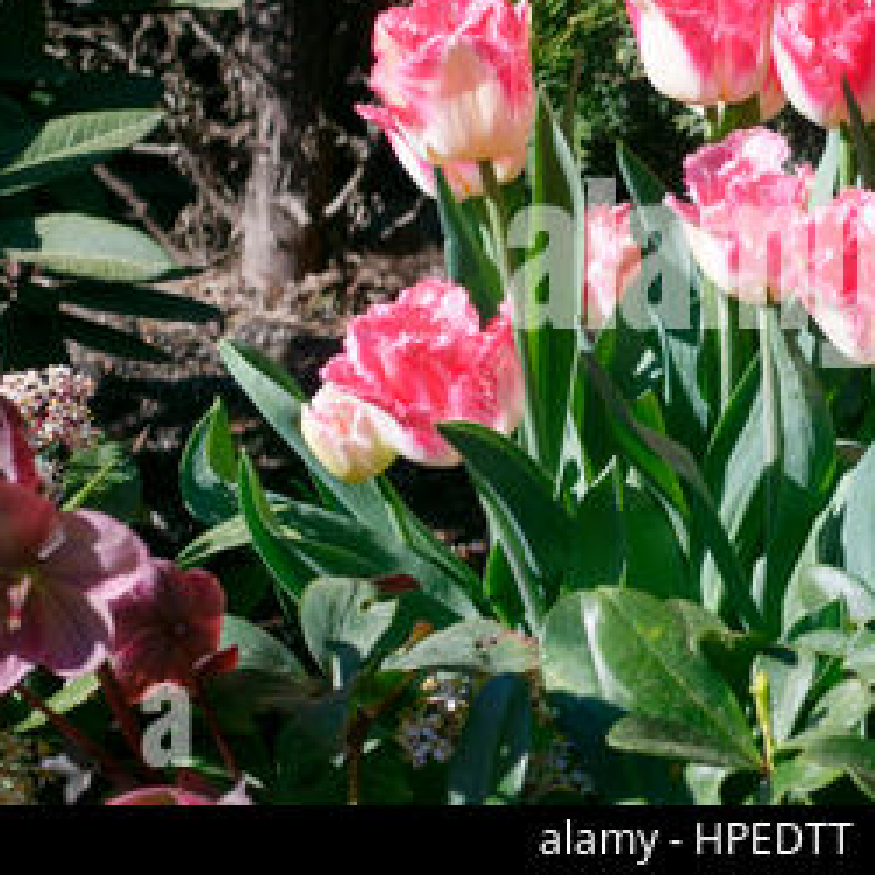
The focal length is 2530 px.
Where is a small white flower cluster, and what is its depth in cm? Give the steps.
Pixel: (54, 407)
Edges: (5, 376), (96, 439)
Size in the image = √((96 - 5)² + (439 - 376)²) = 111 px
Actual size ≈ 4.7 cm
Distance = focal length × actual size / size in the image = 2530 × 4.7 / 111 = 107.1 cm
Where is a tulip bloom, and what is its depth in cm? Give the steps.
Pixel: (418, 379)
Edges: (306, 439), (512, 330)
Size in the image = √((512 - 306)² + (439 - 330)²) = 233 px
Actual size ≈ 8.7 cm
Distance = focal length × actual size / size in the image = 2530 × 8.7 / 233 = 94.5 cm
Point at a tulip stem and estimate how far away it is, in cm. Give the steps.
Pixel: (509, 281)
Edges: (488, 162), (540, 456)
Size in the image = √((540 - 488)² + (456 - 162)²) = 299 px
Actual size ≈ 12.0 cm
Distance = focal length × actual size / size in the image = 2530 × 12.0 / 299 = 101.5 cm
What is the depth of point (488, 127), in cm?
97.8
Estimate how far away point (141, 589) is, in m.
0.84
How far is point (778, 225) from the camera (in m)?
0.94
